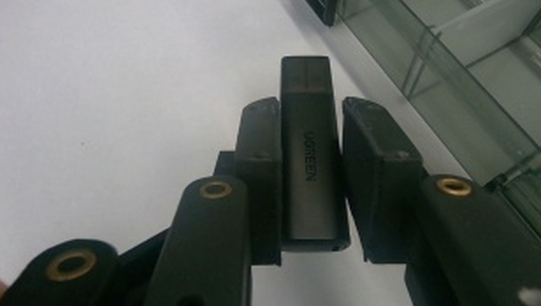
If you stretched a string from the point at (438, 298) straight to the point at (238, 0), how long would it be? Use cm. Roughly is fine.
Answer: Approximately 16 centimeters
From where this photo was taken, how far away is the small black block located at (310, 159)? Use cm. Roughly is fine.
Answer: Approximately 10 centimeters
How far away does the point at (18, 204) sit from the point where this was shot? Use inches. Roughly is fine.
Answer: Approximately 6 inches
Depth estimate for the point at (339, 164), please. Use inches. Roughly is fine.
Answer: Approximately 4 inches
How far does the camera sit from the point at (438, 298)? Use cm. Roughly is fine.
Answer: Approximately 6 centimeters
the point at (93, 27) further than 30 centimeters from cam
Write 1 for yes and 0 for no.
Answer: 0
